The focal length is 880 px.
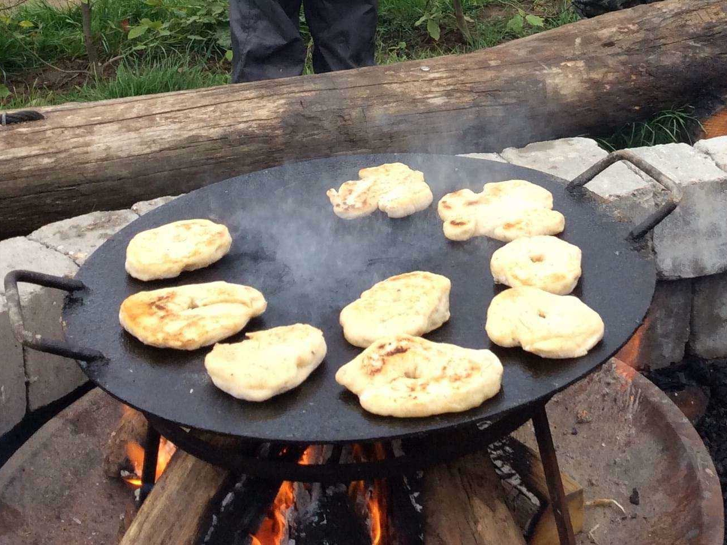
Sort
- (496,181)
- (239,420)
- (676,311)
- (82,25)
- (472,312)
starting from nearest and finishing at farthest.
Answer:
(239,420), (472,312), (496,181), (676,311), (82,25)

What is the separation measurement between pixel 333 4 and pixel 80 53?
2.07m

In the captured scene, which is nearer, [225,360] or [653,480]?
[225,360]

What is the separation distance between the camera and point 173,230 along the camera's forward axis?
7.42ft

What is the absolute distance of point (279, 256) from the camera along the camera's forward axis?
2.30m

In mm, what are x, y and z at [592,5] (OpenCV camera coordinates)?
(1378, -1610, 5357)

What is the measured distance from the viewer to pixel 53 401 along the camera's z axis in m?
3.05

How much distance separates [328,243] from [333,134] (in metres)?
1.48

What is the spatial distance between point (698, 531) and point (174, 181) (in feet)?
7.79

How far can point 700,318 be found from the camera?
12.3 feet

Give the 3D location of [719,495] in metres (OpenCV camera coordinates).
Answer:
(0.95, 0.60, 2.40)

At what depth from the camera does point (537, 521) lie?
2502 mm

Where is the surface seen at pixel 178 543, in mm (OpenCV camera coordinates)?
(-454, 663, 2126)

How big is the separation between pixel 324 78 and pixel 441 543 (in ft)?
7.56

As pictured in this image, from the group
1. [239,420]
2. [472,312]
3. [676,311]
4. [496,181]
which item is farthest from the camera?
[676,311]

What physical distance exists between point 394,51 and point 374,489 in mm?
4207

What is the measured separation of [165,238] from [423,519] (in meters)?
0.97

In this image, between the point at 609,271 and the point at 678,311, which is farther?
the point at 678,311

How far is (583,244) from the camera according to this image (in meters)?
2.23

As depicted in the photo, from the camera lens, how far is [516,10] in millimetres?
6557

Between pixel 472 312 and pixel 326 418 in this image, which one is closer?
pixel 326 418

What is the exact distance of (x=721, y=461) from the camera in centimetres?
324

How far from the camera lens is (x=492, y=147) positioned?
393 cm
